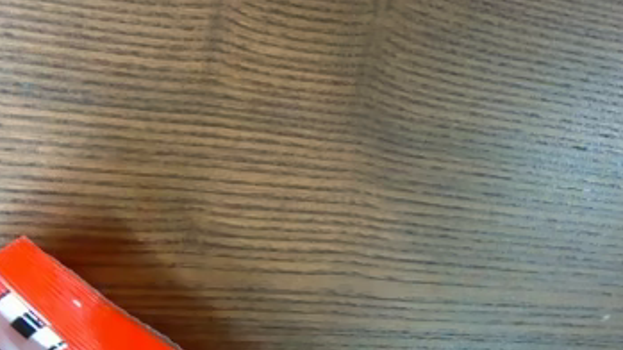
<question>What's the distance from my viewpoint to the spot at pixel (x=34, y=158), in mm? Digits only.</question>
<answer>132</answer>
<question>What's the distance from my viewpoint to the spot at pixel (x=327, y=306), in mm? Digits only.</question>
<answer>159</answer>
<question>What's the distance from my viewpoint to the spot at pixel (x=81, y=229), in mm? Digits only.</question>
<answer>138</answer>
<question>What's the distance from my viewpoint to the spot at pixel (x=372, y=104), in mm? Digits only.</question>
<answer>147</answer>
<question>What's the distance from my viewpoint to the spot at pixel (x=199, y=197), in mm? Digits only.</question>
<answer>143</answer>
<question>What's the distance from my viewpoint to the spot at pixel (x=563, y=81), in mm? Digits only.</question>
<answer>157</answer>
